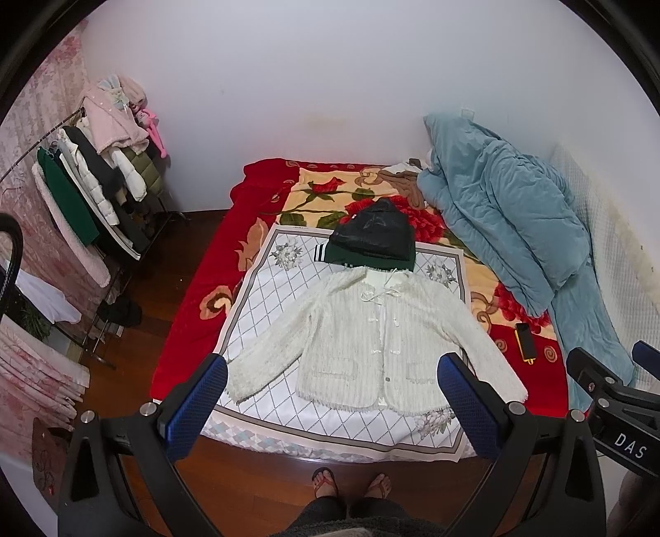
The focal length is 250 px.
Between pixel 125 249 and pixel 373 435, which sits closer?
pixel 373 435

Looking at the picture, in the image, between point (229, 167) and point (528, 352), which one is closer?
point (528, 352)

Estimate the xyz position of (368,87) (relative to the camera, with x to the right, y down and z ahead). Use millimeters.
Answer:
(176, -948, 997)

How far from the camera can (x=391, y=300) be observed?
0.809 meters

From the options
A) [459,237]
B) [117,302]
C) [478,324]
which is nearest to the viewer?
[478,324]

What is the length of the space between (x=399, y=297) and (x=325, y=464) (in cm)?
74.2

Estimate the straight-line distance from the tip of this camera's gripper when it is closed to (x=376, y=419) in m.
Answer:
0.567

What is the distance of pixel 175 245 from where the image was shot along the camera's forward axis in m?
1.537

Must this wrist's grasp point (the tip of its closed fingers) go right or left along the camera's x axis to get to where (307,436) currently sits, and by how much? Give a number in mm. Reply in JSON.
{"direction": "left", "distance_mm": 67}

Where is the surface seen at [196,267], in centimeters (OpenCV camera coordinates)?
(-85.7, -5.8, 141.2)

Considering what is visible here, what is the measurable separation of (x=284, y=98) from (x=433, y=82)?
2.566 feet

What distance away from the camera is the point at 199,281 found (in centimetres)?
90.0

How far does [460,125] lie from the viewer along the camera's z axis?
92.2cm

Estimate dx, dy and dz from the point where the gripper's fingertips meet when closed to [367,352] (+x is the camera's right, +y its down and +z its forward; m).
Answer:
(0.099, 0.186, 0.571)

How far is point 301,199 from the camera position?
1178 millimetres

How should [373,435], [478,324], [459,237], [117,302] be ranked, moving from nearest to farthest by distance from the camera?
[373,435] → [478,324] → [459,237] → [117,302]

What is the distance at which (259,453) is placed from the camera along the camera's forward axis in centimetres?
83.1

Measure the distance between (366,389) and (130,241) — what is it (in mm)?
1485

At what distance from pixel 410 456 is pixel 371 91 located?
4.946ft

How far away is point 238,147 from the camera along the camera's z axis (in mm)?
1336

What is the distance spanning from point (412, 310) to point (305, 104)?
114.7 cm

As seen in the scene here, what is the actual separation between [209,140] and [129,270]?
39.67 inches

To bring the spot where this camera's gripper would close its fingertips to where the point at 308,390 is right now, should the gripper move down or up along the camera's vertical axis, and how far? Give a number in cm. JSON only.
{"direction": "down", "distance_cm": 27.8}

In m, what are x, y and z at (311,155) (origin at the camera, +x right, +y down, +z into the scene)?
(-0.129, -0.711, 1.368)

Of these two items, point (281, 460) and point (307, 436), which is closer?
point (307, 436)

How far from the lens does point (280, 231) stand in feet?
3.441

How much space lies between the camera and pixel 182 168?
1443 mm
